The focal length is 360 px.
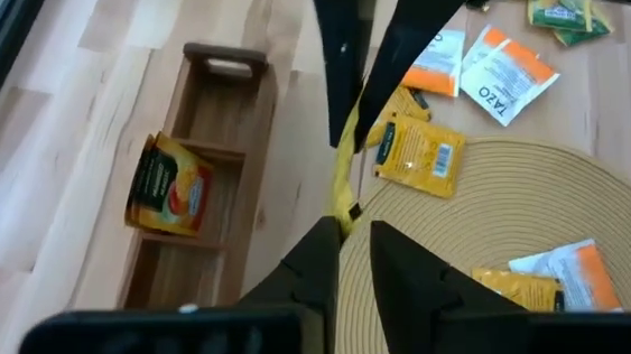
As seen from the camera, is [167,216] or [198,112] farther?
[198,112]

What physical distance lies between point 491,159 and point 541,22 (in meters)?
0.172

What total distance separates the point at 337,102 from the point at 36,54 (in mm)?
383

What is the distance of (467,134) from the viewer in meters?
0.349

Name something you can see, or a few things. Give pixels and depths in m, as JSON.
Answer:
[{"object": "dark brown tray", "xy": [206, 100], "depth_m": 0.350}]

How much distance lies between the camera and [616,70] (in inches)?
14.59

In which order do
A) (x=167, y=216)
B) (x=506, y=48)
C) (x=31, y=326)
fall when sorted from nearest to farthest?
1. (x=167, y=216)
2. (x=31, y=326)
3. (x=506, y=48)

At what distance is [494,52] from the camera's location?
14.42 inches

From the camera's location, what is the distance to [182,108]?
312mm

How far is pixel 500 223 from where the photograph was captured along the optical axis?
1.064 feet

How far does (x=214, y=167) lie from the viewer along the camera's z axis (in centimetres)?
33.1

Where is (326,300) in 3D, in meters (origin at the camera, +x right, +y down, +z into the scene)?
(0.002, 0.022, 0.064)

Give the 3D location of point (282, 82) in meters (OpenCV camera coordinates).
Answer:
(-0.032, -0.095, 0.364)

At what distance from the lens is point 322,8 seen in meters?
0.122

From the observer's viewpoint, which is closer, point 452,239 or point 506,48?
point 452,239

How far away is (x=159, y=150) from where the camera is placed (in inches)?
10.38

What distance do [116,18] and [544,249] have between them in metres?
0.479

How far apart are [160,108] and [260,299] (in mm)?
336
